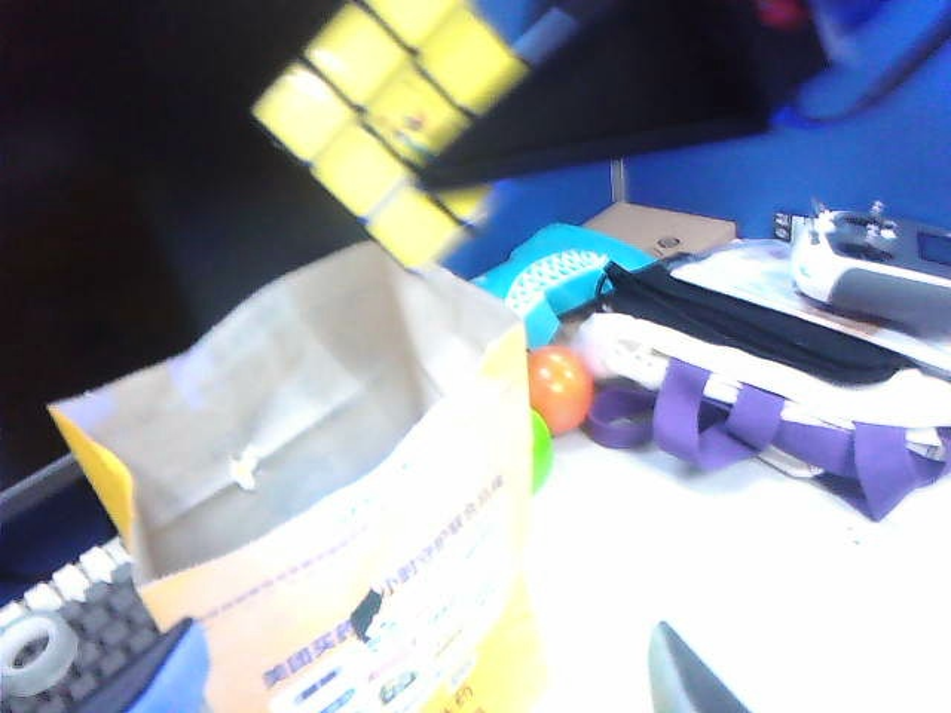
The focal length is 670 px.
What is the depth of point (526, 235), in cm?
82.5
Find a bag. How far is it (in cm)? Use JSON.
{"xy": [312, 482], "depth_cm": 30.6}
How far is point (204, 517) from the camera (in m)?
0.27
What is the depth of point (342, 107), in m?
0.17
